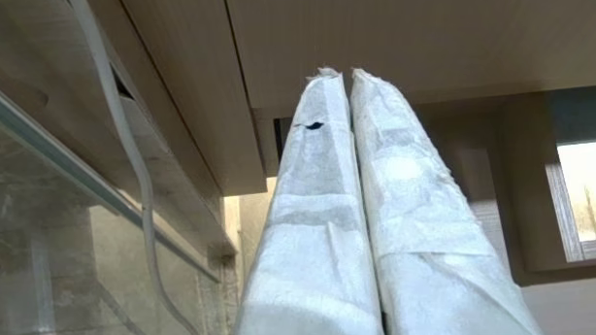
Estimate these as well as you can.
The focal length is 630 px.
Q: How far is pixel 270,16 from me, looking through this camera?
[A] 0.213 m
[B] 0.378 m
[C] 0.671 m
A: [B] 0.378 m
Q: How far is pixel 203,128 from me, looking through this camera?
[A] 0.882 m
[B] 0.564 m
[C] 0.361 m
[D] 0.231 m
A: [B] 0.564 m
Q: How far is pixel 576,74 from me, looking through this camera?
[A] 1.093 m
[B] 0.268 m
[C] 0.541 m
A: [C] 0.541 m
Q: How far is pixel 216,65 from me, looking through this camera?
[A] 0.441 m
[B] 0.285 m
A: [A] 0.441 m
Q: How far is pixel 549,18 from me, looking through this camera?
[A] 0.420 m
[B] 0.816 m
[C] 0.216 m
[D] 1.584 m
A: [A] 0.420 m
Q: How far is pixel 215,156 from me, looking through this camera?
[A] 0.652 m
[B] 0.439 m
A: [A] 0.652 m
